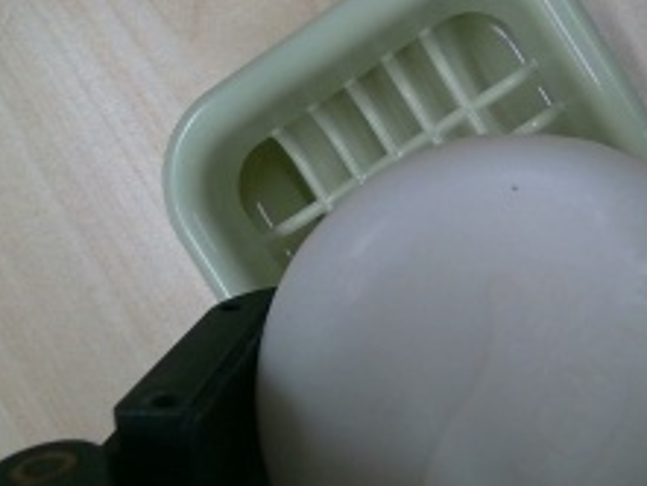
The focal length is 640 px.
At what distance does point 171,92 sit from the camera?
15.8cm

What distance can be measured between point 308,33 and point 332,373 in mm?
69

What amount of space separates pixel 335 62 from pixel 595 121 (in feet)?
0.158

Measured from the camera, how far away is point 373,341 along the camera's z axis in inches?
2.74

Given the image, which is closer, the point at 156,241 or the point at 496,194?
the point at 496,194

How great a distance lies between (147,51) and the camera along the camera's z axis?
158mm

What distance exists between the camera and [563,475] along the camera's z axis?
0.210 feet

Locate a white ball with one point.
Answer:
[516,382]

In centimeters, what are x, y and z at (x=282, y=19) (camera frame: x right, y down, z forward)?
(-0.8, -5.0, 15.0)

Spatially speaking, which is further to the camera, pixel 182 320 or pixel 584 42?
pixel 182 320

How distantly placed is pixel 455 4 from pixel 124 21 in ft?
0.269

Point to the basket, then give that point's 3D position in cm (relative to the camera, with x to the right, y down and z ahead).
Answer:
(262, 121), at (-1.1, -2.2, 12.4)

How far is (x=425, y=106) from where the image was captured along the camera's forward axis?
4.81 inches

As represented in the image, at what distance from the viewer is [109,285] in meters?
0.165

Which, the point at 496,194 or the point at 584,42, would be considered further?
the point at 584,42

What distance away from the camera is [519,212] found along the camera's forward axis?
0.066 metres

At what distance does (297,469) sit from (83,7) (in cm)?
12.8

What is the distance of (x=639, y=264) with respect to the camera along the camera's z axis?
6.3 centimetres

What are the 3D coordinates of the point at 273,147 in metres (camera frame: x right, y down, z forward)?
(-0.010, -0.020, 0.138)
